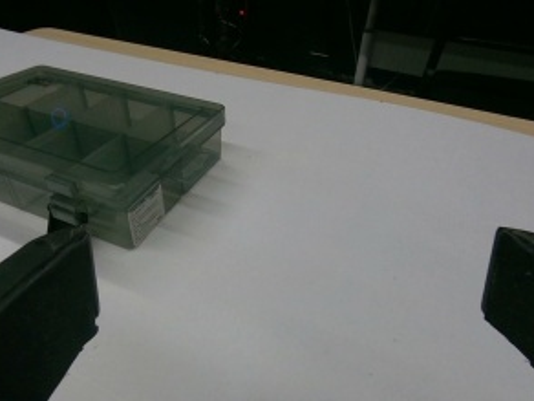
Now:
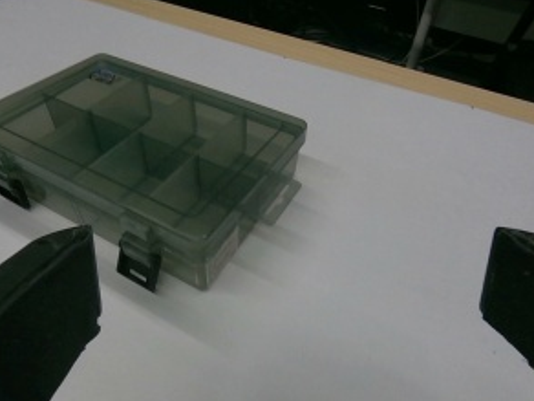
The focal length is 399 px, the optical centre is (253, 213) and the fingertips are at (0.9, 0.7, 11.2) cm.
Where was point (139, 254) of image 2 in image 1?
[66, 214]
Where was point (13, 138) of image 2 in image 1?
out of view
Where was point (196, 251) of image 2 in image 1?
[117, 201]
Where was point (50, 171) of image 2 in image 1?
out of view
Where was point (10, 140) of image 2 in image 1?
out of view
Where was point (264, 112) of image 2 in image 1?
[186, 101]
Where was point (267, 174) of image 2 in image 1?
[189, 147]
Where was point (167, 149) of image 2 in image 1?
[98, 133]
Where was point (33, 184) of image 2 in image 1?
out of view
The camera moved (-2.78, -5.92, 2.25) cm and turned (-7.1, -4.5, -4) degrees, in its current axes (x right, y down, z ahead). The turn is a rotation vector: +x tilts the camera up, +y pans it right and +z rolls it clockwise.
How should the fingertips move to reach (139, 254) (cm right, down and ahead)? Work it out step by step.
Same point in image 1: (66, 214)
Lens distortion: small
Corrected for the turn = (66, 214) rotated by (7.1, 4.5, 4) degrees = (104, 153)
Parallax in y = 153 - 254 = -101 px
Pixels from centre = 153 - 213 = -60 px
Depth = (focal length · move down - pixels from centre · move ahead) / parallax = (399 · (-5.92) - (-60) · 2.25) / (-101) = (-2362.08 - (-135)) / (-101) = -2227.08 / (-101) = 22.1 cm
Right of the camera = (x - centre x) · depth / focal length = (139 - 253) · 22.1 / 399 = -6.3 cm
Down from the camera = (y - centre y) · depth / focal length = (254 - 213) · 22.1 / 399 = 2.3 cm
Offset = (right, down, depth) - fingertips = (-6.3, 2.3, 22.1) - (0.9, 0.7, 11.2) = (-7.2, 1.6, 10.9) cm
Is that point where the fingertips would close? no
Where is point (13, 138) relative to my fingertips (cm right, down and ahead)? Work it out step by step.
Same point in image 1: out of view, so can't triangulate
Depth ≈ 25.1 cm
Right of the camera = (x - centre x) · depth / focal length = (13 - 253) · 25.1 / 399 = -15.1 cm
Down from the camera = (y - centre y) · depth / focal length = (138 - 213) · 25.1 / 399 = -4.7 cm
Offset = (right, down, depth) - fingertips = (-15.1, -4.7, 25.1) - (0.9, 0.7, 11.2) = (-16.0, -5.4, 13.9) cm
Is that point where the fingertips would close? no
